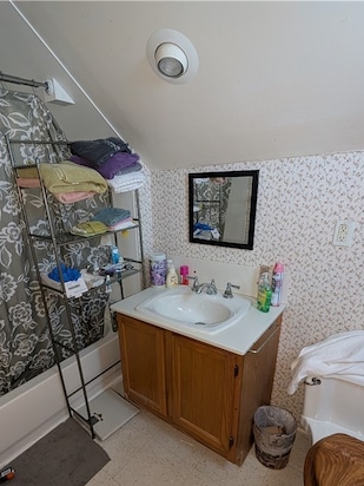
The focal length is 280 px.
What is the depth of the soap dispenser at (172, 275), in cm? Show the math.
Edge pixels: (171, 259), (171, 287)
Real span ~ 17.9 cm
Apparent span = 287 - 259 = 28 px
Distance from the camera = focal length * real span / apparent span = 280 * 17.9 / 28 = 179.0 cm
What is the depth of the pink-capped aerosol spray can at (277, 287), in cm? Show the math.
Edge pixels: (278, 262), (275, 306)
Real span ~ 23.5 cm
Apparent span = sqrt((278 - 275)**2 + (306 - 262)**2) = 44 px
Distance from the camera = focal length * real span / apparent span = 280 * 23.5 / 44 = 149.5 cm
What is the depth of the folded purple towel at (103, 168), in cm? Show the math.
Edge pixels: (69, 160), (139, 157)
Real span ~ 35.9 cm
Apparent span = sqrt((139 - 69)**2 + (160 - 157)**2) = 70 px
Distance from the camera = focal length * real span / apparent span = 280 * 35.9 / 70 = 143.6 cm
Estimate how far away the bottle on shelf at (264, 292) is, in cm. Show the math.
Edge pixels: (266, 271), (263, 312)
Real span ~ 21.8 cm
Apparent span = sqrt((266 - 263)**2 + (312 - 271)**2) = 41 px
Distance from the camera = focal length * real span / apparent span = 280 * 21.8 / 41 = 148.9 cm
